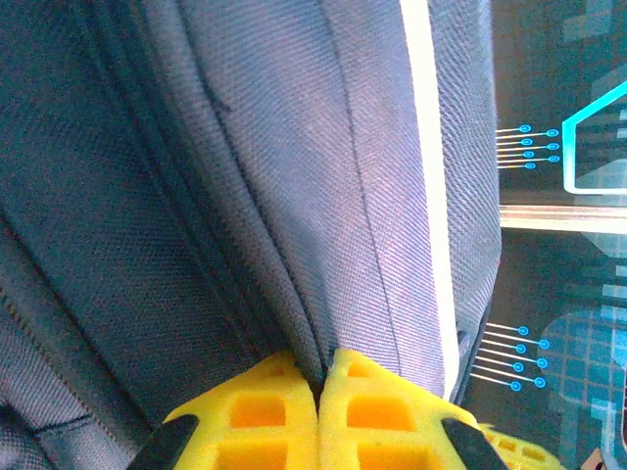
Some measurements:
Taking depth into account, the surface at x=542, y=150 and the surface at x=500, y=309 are 13.3 in apart.
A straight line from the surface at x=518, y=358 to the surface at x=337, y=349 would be 32.2 in long.
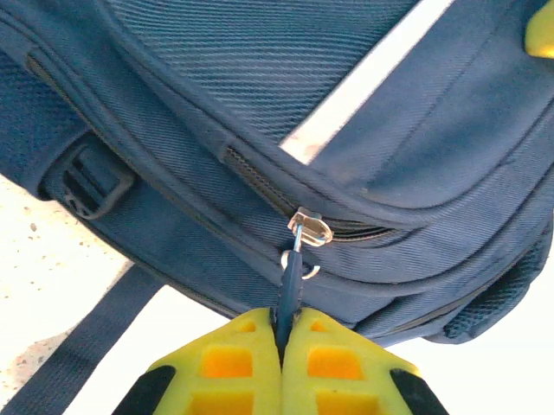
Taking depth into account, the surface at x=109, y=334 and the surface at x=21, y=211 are 3.7 in apart.
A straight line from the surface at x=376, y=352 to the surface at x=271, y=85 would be 3.4 in long.
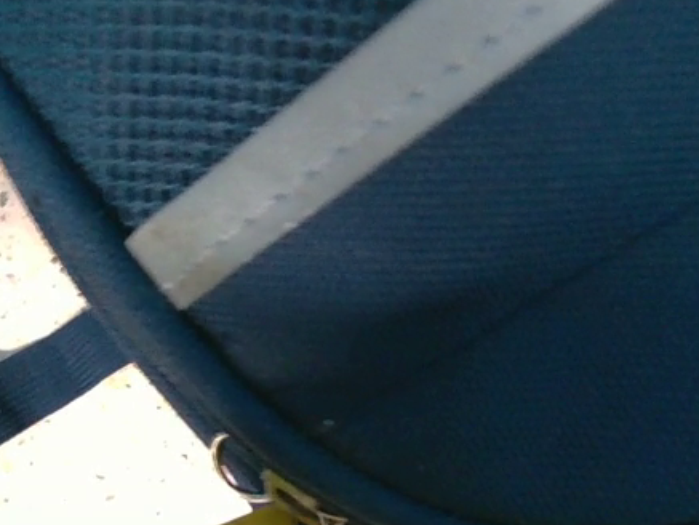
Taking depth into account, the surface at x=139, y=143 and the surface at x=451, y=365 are 1.6 in apart.
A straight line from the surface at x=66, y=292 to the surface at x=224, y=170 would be 6.8 in long.
